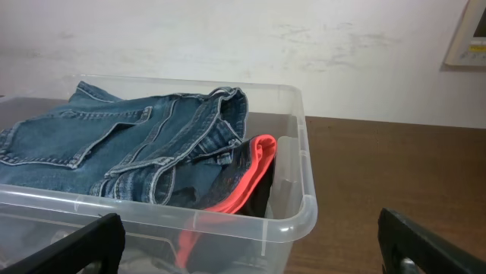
The lateral shift required before the jaws line up with the jeans at column 140, row 149 is 10.5 centimetres left.
With respect to the gripper tips, the lateral displacement of the container at column 42, row 214 is 13.6 centimetres left.
The along-axis distance from the fingertips to the container at column 42, row 214 works out to 5.7 centimetres.
